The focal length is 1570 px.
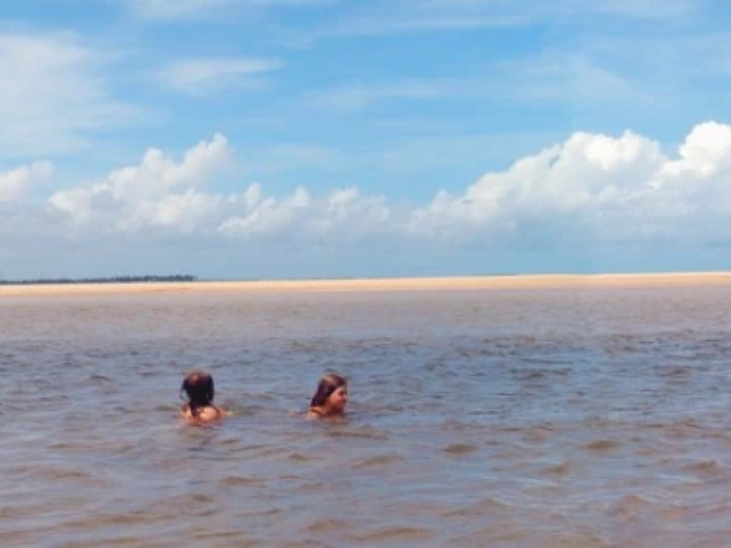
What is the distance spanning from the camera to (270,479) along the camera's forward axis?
1149 cm

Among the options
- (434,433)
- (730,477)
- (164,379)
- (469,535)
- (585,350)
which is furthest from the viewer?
(585,350)

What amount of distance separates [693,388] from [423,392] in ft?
10.7

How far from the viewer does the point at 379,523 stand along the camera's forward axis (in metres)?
9.33

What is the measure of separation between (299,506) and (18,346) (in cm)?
2383

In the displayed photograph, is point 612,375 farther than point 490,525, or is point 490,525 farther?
point 612,375

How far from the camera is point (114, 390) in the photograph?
2035 cm

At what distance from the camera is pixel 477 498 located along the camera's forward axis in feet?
33.4

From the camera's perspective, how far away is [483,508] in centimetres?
975

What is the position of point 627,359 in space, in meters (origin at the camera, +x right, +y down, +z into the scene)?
(4.10, 1.34, 24.09)

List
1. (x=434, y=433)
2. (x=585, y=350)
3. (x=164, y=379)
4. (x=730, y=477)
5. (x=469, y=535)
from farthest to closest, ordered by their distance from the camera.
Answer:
(x=585, y=350) → (x=164, y=379) → (x=434, y=433) → (x=730, y=477) → (x=469, y=535)

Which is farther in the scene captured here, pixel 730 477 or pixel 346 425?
pixel 346 425

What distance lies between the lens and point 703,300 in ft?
183

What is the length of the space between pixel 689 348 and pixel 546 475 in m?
16.2

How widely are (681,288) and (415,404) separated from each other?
203 ft

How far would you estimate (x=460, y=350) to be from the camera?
1103 inches

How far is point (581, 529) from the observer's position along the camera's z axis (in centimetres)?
885

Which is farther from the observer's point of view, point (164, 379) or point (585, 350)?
point (585, 350)

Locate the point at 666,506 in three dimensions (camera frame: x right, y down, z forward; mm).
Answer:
(1866, 1438, 9533)

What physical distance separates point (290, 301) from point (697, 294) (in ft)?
56.0

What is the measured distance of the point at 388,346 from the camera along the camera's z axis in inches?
1191

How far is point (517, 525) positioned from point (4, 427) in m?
7.92

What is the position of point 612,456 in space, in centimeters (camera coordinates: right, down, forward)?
(194, 142, 1208)
